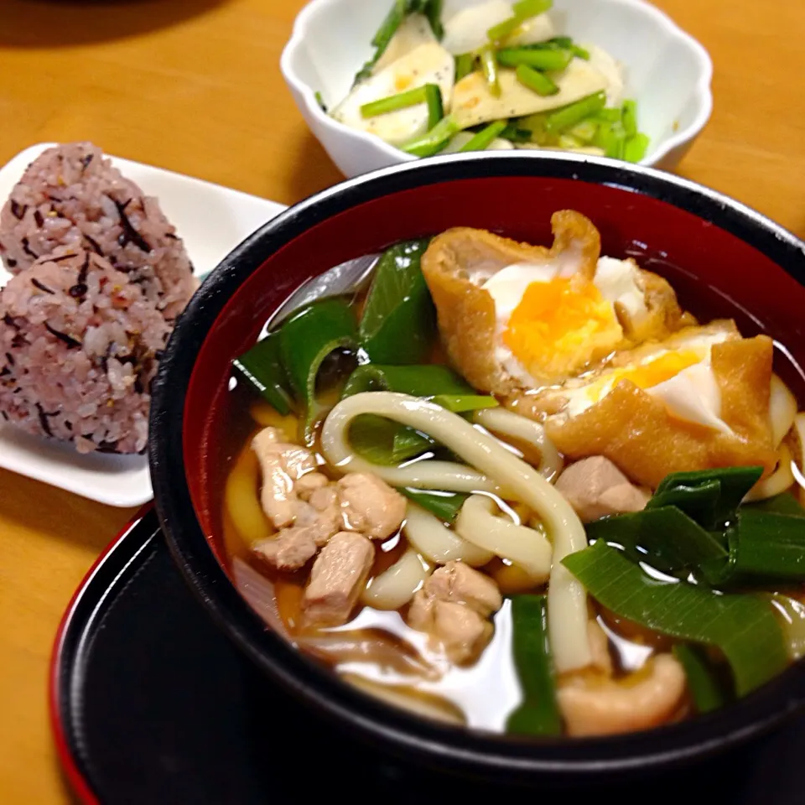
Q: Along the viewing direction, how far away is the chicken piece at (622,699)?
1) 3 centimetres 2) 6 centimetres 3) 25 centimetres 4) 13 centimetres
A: 3) 25 centimetres
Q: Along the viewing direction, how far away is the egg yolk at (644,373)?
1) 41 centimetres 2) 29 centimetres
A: 2) 29 centimetres
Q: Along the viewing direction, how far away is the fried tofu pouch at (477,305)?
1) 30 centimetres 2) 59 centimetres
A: 1) 30 centimetres
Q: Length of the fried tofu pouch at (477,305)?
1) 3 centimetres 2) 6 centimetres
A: 2) 6 centimetres
